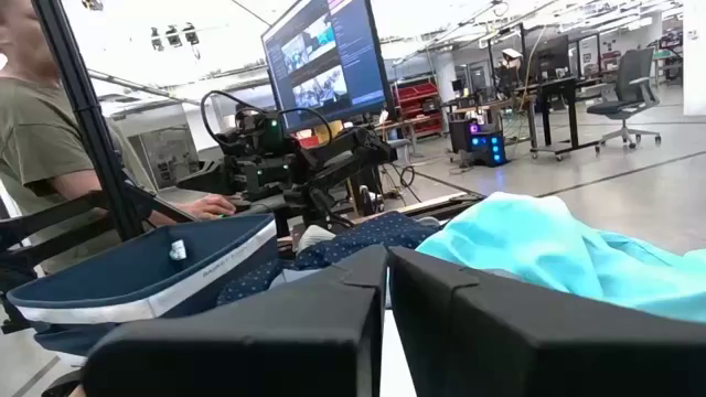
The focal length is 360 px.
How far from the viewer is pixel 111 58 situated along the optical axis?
4.818 metres

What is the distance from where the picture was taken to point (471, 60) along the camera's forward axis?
5.514 m

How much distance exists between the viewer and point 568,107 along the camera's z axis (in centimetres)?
482.2

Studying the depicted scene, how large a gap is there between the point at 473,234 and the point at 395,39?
5.660 metres

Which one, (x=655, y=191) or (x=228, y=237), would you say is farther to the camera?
(x=655, y=191)

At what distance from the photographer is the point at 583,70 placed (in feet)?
16.009

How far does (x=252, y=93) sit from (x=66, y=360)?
5289 mm

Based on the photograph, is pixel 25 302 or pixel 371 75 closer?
pixel 25 302

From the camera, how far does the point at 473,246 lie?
421 millimetres

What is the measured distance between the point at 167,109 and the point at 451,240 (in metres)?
5.693

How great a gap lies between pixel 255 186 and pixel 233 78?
17.193 feet

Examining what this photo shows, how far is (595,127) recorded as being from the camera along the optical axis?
5.048 m

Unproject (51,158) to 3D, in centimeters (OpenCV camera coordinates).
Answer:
(-68.6, -9.5, 80.5)

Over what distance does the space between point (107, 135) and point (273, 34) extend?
98.4cm

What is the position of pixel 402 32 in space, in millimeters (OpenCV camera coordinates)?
(753, -2571, 5458)

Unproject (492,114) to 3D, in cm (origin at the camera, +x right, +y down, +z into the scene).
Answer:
(207.3, -127.8, 529.1)

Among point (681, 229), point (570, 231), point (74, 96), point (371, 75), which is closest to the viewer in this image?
point (570, 231)

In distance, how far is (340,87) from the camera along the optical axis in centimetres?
119.1

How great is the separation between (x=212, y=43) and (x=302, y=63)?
4.530 m

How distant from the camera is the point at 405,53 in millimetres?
5545

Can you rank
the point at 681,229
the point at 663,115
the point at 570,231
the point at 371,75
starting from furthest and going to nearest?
the point at 663,115, the point at 681,229, the point at 371,75, the point at 570,231

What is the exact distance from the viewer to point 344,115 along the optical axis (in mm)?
1223

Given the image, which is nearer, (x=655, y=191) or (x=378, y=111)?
(x=378, y=111)
